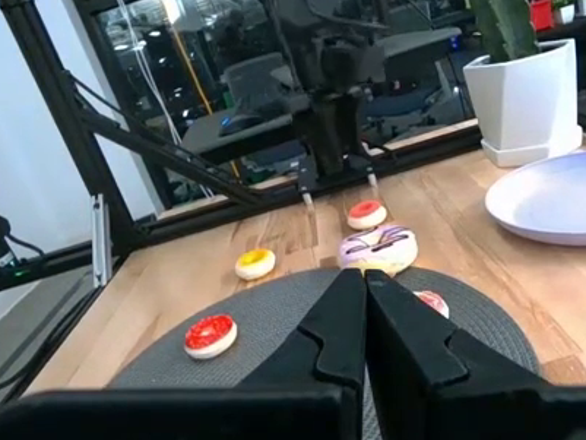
Is the donut at x=380, y=249 found on the right side of the jaws from the camera's view? Return a boolean. -> true
what is distance of the donut at x=380, y=249 to the camera
(in meters) Roughly is fine. Tell me briefly. -> I'd say 0.47 metres.
